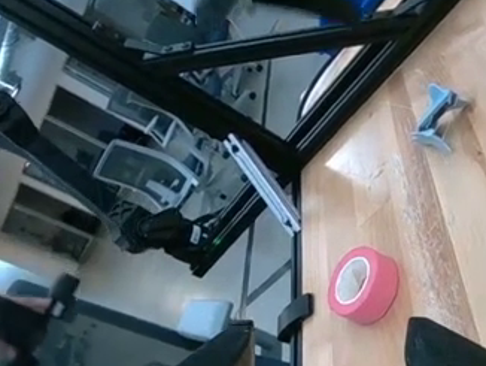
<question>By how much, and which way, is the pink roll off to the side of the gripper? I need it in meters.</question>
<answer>For the pink roll: 0.058m right.</answer>
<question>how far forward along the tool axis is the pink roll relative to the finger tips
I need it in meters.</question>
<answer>0.269m.</answer>
